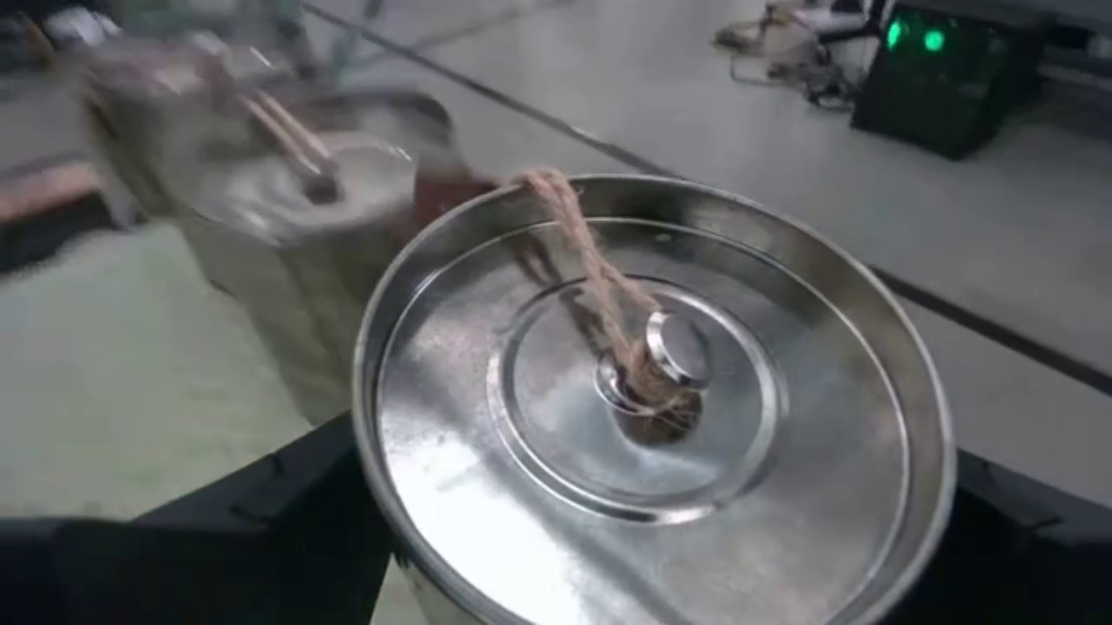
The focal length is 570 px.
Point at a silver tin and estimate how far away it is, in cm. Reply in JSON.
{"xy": [761, 519], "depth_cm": 7.0}
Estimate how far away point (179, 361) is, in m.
0.420
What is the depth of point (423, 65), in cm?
308.1
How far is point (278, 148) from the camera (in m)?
0.160
